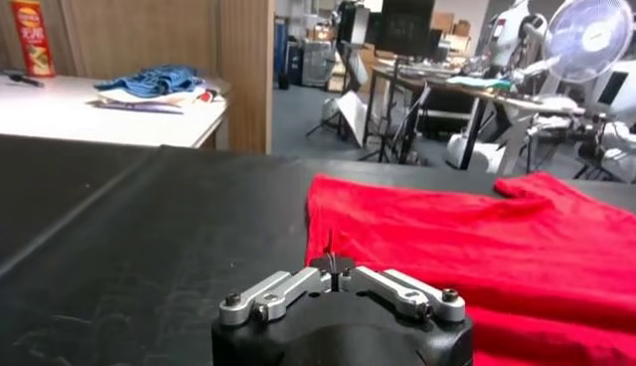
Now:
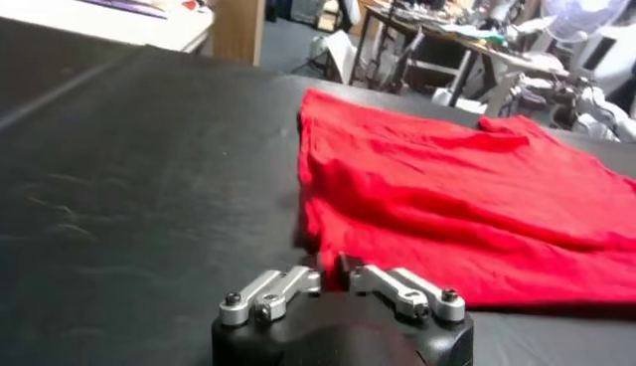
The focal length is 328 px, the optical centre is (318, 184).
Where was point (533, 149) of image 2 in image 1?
[559, 212]
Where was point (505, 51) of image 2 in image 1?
[514, 96]
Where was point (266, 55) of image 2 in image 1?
[279, 124]
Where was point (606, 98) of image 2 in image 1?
[631, 131]
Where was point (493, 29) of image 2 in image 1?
[498, 75]
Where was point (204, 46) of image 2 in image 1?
[219, 129]
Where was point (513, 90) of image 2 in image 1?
[529, 130]
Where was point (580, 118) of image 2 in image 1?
[608, 153]
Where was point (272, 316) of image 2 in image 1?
moved
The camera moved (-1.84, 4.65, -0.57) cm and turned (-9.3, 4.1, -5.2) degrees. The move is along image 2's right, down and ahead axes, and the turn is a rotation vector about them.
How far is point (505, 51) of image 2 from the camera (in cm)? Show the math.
Match in image 1: (514, 96)
Lens distortion: small
Without the rotation = (514, 96) rotated by (9.3, -4.1, 5.2) degrees = (502, 59)
Parallax in y = 59 − 51 = 8 px, too small to triangulate
Depth by eye ≈ 162.1 cm
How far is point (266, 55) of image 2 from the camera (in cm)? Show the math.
Match in image 1: (279, 124)
Lens distortion: small
Without the rotation = (279, 124) rotated by (9.3, -4.1, 5.2) degrees = (261, 61)
Parallax in y = 61 − 55 = 6 px, too small to triangulate
Depth by eye ≈ 364.8 cm
